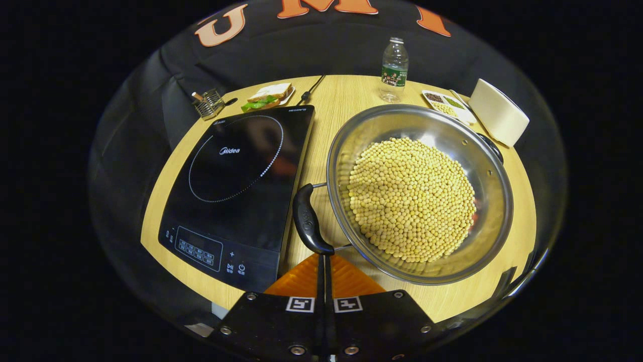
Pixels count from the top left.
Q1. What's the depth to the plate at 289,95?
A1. Approximately 39.0cm.

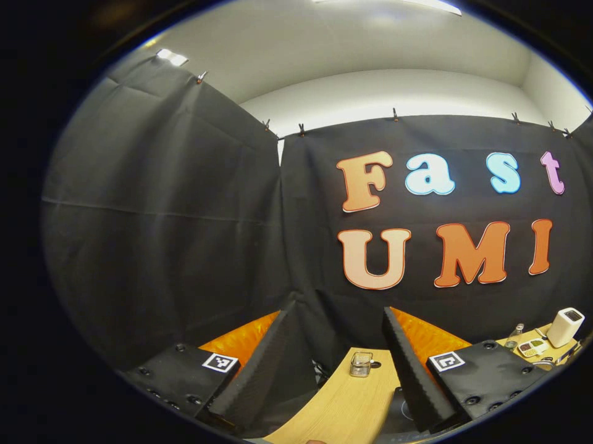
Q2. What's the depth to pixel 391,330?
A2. Approximately 10.1cm.

